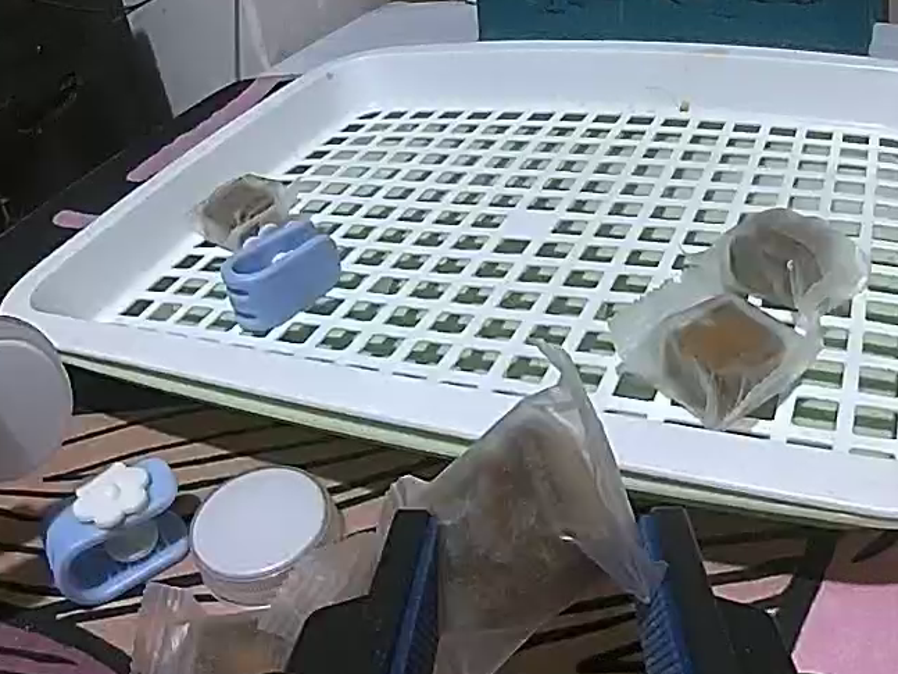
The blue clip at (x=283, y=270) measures 4 cm across.
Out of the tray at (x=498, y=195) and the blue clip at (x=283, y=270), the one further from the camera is the tray.
